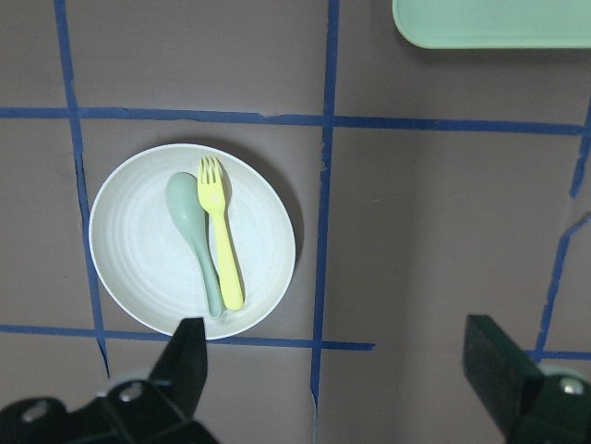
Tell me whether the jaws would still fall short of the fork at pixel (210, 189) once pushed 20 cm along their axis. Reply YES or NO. YES
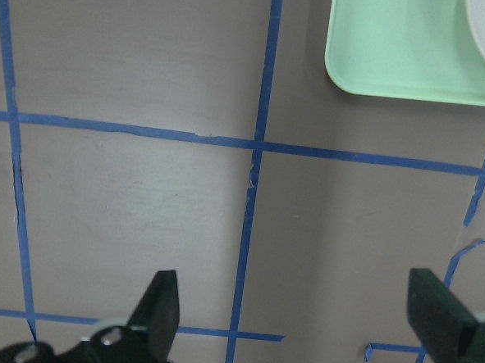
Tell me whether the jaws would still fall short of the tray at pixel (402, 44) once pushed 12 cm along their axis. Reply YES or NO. YES
